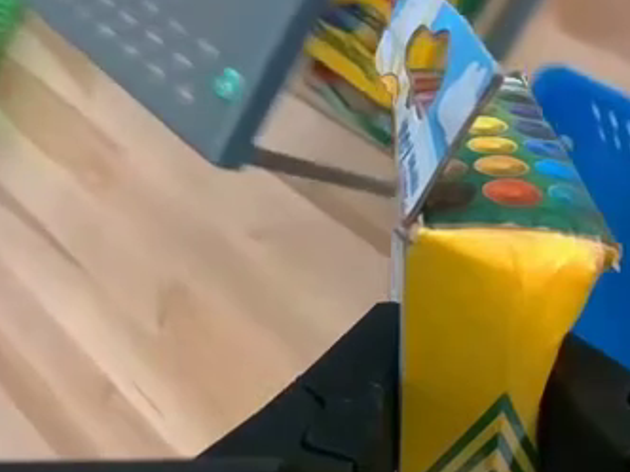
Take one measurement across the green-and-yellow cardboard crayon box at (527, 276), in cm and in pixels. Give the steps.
Physical size ≈ 2.3 cm
Opposite edges: (395, 281), (600, 274)
Size in the image = √((600 − 395)² + (281 − 274)²) = 205 px
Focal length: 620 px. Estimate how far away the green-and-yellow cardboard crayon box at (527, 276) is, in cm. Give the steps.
Distance from the camera = focal length × physical size ÷ size in the image = 620 × 2.3 ÷ 205 = 7.0 cm
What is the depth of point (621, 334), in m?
0.255
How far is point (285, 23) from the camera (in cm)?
17.4
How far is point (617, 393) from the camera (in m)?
0.072
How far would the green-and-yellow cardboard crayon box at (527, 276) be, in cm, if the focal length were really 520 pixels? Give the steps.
Distance from the camera = focal length × physical size ÷ size in the image = 520 × 2.3 ÷ 205 = 5.8 cm
